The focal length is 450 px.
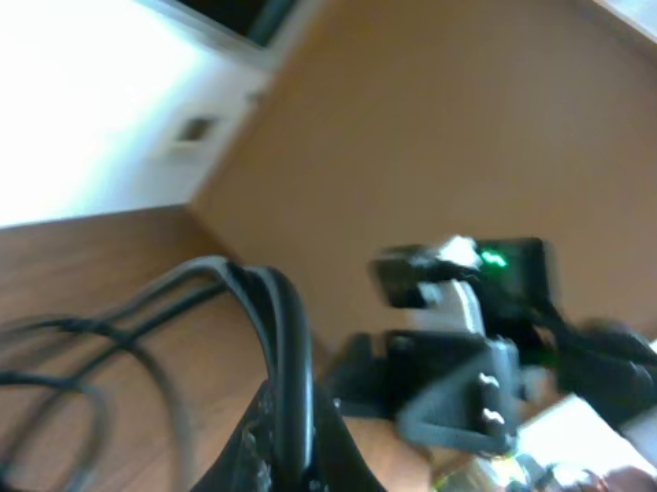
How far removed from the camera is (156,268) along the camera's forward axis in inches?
31.63

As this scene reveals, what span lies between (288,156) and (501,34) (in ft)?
1.507

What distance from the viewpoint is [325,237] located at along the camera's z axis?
3.166ft

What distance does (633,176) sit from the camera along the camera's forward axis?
0.750 metres

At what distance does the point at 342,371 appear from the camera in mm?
320

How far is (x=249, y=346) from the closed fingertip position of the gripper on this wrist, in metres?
0.754

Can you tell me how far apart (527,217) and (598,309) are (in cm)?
20.1

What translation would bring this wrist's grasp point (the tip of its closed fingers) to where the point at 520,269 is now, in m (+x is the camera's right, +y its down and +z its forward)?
(0.156, -0.015, 0.259)

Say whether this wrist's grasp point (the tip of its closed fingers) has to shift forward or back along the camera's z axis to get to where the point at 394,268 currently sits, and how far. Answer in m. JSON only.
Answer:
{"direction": "forward", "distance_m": 0.223}

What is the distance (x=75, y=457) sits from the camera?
1.543ft

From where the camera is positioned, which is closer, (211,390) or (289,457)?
(289,457)

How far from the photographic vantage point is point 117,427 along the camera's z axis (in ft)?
1.729

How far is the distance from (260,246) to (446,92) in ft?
1.670

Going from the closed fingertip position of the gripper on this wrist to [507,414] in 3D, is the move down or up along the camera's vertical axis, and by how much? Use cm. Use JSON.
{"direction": "down", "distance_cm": 6.2}

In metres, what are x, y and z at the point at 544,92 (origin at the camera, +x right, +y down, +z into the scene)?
(0.364, -0.261, 0.772)

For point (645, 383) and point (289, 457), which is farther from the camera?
point (645, 383)

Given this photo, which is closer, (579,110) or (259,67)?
(579,110)

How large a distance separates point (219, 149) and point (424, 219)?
0.475 m

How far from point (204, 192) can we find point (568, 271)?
782mm

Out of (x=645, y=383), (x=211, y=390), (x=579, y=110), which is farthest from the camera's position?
(x=579, y=110)

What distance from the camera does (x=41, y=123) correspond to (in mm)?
558

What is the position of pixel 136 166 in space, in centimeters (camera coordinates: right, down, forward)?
(-35.0, -14.6, 78.8)

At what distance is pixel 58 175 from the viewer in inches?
25.56

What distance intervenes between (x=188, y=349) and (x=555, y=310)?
0.551 metres

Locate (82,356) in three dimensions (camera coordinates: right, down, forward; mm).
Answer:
(-326, 146, 567)

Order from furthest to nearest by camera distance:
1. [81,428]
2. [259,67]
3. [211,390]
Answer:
[259,67]
[211,390]
[81,428]

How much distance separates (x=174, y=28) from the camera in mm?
628
